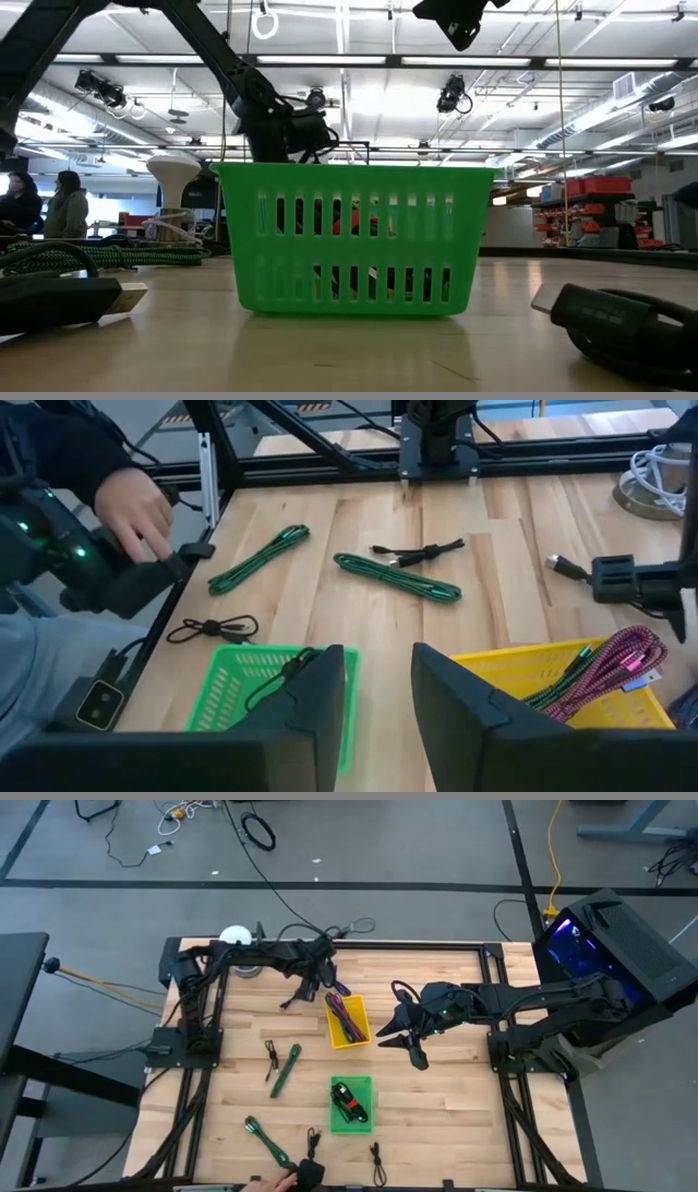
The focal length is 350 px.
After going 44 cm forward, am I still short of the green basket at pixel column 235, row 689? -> No.
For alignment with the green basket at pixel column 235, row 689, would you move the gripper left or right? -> Left.
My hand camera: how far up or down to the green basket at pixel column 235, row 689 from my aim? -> Down by 16.9 cm.
